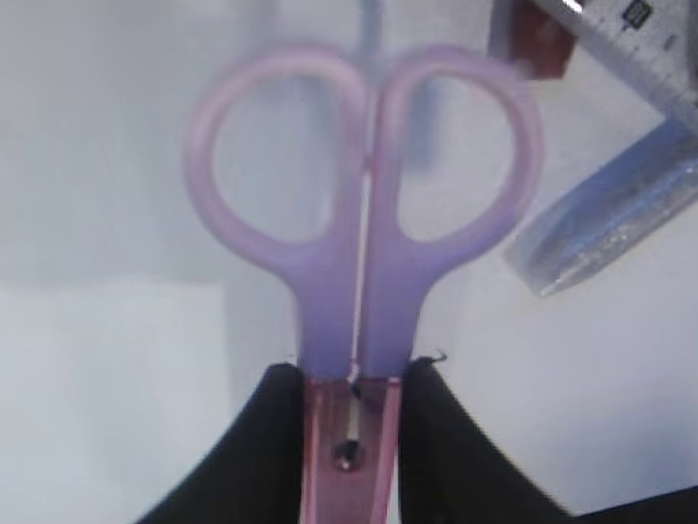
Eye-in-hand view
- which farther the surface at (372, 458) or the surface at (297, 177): surface at (297, 177)
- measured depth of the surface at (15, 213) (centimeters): 15.0
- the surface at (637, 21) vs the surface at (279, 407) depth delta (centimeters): 3.7
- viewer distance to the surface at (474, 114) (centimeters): 15.5
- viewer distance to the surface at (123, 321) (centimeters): 16.5
